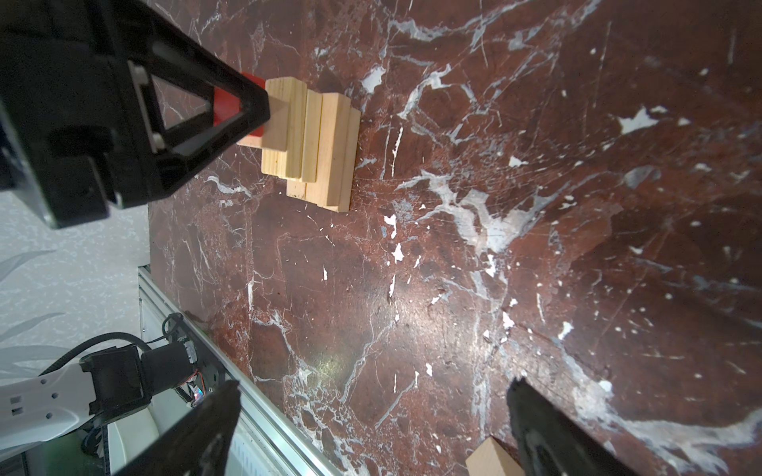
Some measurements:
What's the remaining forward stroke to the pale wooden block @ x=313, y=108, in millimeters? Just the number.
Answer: 149
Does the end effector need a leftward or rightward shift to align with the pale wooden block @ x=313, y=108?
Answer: left
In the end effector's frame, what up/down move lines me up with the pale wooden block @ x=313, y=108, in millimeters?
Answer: up: 80
